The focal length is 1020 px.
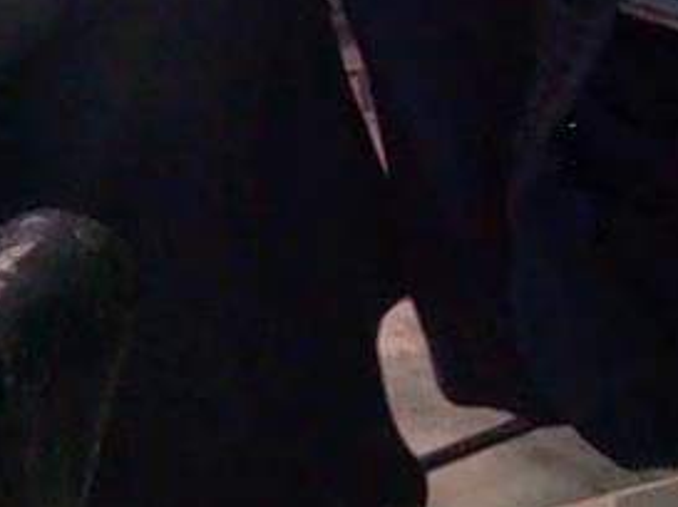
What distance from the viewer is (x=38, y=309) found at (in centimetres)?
8.0

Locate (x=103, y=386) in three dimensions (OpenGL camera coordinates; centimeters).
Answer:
(-2.2, -1.2, -9.6)

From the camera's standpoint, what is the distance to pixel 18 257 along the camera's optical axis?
0.273 feet

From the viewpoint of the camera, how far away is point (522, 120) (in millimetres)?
344

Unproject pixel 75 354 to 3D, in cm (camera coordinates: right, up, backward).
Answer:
(-2.2, -0.8, -8.6)

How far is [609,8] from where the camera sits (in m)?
0.290

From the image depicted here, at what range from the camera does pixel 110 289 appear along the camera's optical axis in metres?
0.095

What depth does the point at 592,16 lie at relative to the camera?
29.3 cm

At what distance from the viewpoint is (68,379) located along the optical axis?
0.085 metres

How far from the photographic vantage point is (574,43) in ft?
0.991

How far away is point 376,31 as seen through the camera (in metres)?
0.363
